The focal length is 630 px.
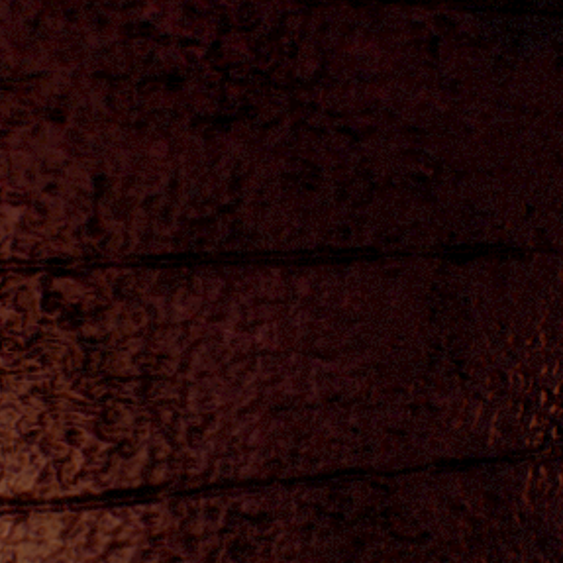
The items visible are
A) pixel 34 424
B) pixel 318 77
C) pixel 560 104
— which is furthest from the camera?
pixel 560 104

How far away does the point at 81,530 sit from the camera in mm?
990

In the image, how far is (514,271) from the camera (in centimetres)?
116

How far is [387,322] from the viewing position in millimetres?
1101

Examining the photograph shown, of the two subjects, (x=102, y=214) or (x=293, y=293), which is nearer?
(x=102, y=214)

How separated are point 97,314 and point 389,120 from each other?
22.9 inches

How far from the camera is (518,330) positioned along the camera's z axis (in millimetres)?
1159

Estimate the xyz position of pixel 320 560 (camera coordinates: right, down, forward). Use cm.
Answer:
(7, 50, 107)

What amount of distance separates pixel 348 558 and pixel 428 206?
0.64 meters

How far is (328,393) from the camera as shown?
1.08 metres

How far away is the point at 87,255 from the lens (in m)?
0.99

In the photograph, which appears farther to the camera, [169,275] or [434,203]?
[434,203]

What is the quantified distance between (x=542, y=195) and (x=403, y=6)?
0.41 m

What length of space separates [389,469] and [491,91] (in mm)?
687

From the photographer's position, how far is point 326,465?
1.08 meters

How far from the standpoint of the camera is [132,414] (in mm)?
1004

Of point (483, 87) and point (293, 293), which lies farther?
point (483, 87)

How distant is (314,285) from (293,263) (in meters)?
0.05

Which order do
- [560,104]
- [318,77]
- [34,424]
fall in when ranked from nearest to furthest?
1. [34,424]
2. [318,77]
3. [560,104]

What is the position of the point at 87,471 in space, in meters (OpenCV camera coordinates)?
(-0.32, 0.31, 0.99)

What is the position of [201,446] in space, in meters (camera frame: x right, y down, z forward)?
(-0.14, 0.28, 1.03)

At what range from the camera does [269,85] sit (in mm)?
1053

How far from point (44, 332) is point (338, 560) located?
2.12ft
